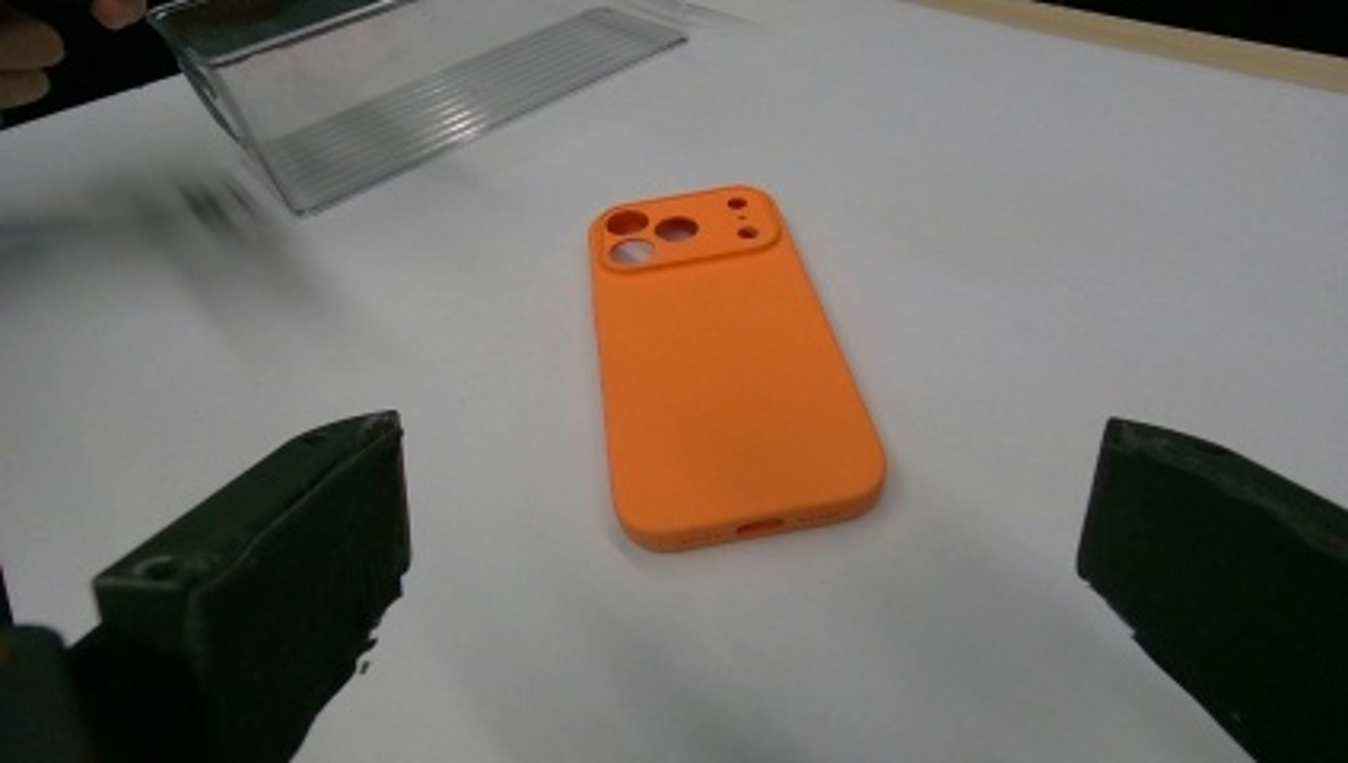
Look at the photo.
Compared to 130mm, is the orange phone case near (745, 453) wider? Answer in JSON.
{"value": false}

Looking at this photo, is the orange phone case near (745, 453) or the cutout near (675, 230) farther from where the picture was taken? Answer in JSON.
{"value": "cutout"}

